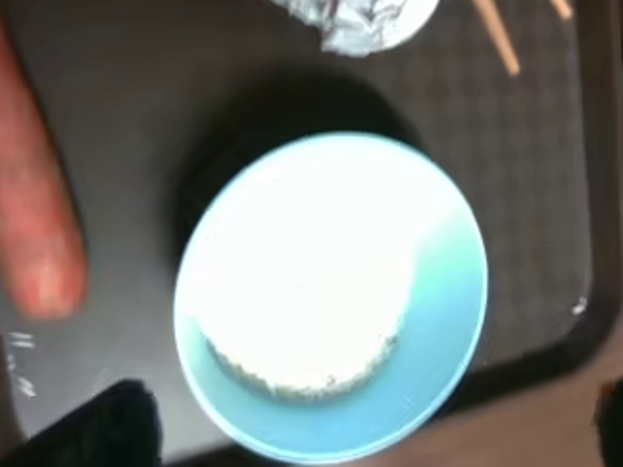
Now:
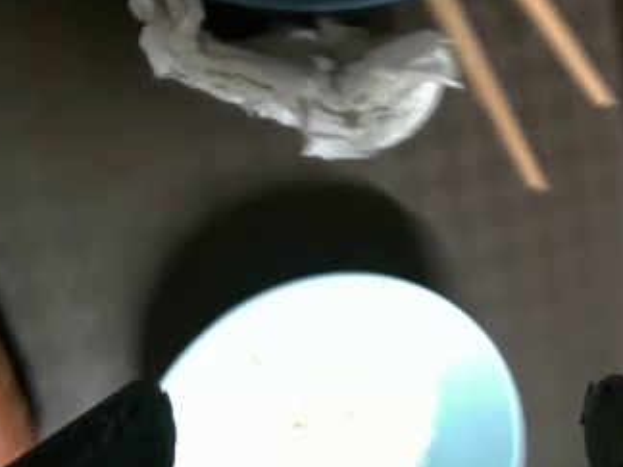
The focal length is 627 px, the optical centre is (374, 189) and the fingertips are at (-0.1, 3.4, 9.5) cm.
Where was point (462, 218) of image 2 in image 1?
[442, 126]
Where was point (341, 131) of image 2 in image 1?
[360, 24]
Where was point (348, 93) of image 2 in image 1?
out of view
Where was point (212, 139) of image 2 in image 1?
[244, 33]
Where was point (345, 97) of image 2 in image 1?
out of view
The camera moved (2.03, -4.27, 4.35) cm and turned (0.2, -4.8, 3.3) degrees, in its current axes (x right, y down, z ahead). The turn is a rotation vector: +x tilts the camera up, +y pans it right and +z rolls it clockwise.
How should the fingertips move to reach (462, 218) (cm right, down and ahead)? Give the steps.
In image 1: (442, 126)
Lens distortion: small
Corrected for the turn = (442, 126) rotated by (-0.2, 4.8, -3.3) degrees = (492, 122)
Parallax in y = 122 - 218 = -96 px
Pixels from centre = 122 - 189 = -67 px
Depth = (focal length · move down - pixels from centre · move ahead) / parallax = (627 · (-4.27) - (-67) · 4.35) / (-96) = (-2677.29 - (-291.45)) / (-96) = -2385.84 / (-96) = 24.9 cm
Right of the camera = (x - centre x) · depth / focal length = (462 - 374) · 24.9 / 627 = 3.5 cm
Down from the camera = (y - centre y) · depth / focal length = (218 - 189) · 24.9 / 627 = 1.2 cm
Offset = (right, down, depth) - fingertips = (3.5, 1.2, 24.9) - (-0.1, 3.4, 9.5) = (3.6, -2.2, 15.4) cm
Between the fingers? no
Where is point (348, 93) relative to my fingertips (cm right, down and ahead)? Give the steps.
In image 1: out of view, so can't triangulate
Depth by eye ≈ 17.3 cm
Right of the camera = (x - centre x) · depth / focal length = (348 - 374) · 17.3 / 627 = -0.7 cm
Down from the camera = (y - centre y) · depth / focal length = (93 - 189) · 17.3 / 627 = -2.6 cm
Offset = (right, down, depth) - fingertips = (-0.7, -2.6, 17.3) - (-0.1, 3.4, 9.5) = (-0.6, -6.0, 7.8) cm
Between the fingers? no
